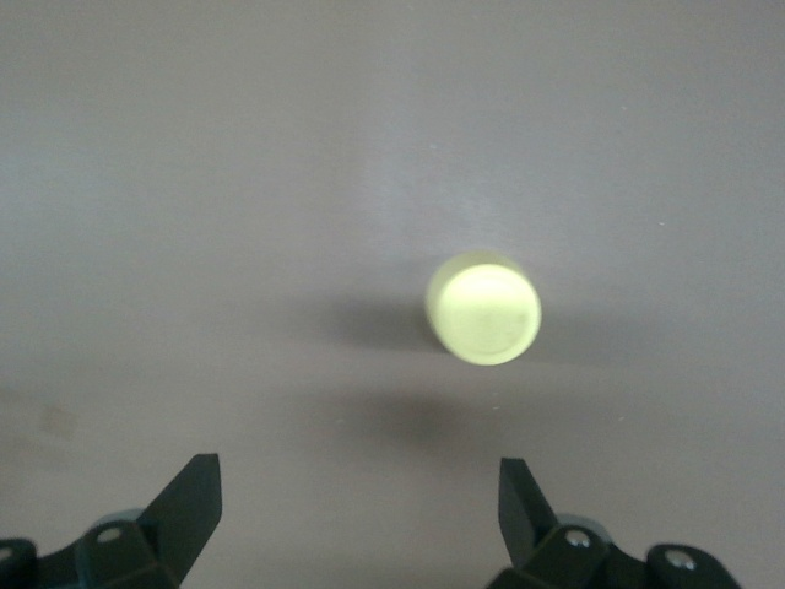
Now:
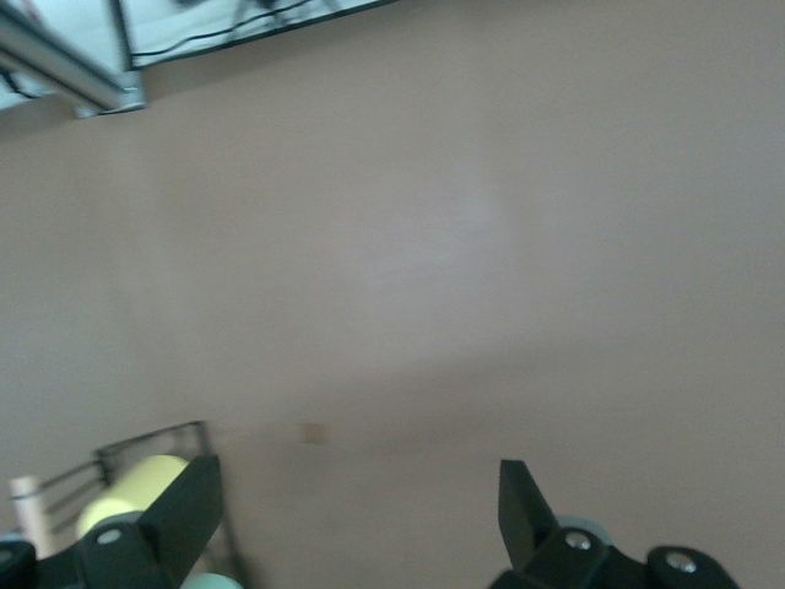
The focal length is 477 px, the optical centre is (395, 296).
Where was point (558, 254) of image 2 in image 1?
hidden
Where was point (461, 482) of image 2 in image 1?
[225, 550]
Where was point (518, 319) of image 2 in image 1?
[363, 367]
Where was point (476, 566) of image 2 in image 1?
out of view
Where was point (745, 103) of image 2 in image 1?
out of view
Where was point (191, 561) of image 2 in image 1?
on the gripper
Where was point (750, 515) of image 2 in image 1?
out of view
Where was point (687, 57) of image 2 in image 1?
[750, 57]
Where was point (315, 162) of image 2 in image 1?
[153, 49]
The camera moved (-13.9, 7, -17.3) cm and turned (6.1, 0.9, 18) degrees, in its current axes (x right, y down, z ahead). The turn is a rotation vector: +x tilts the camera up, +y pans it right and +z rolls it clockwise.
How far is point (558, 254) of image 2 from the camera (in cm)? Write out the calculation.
Same point in image 1: hidden, so can't triangulate
Depth ≈ 51.5 cm
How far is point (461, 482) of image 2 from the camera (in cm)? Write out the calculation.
Same point in image 1: (225, 550)
Lens distortion: small
With the camera's turn undone = (225, 550) rotated by (-6.1, -0.9, -18) degrees = (306, 666)
Parallax in y = 666 - 482 = 184 px
Pixels from centre = 666 - 296 = 370 px
Depth = (focal length · move down - pixels from centre · move ahead) / parallax = (477 · 7 - 370 · (-17.3)) / 184 = (3339 - (-6401)) / 184 = 9740 / 184 = 52.9 cm
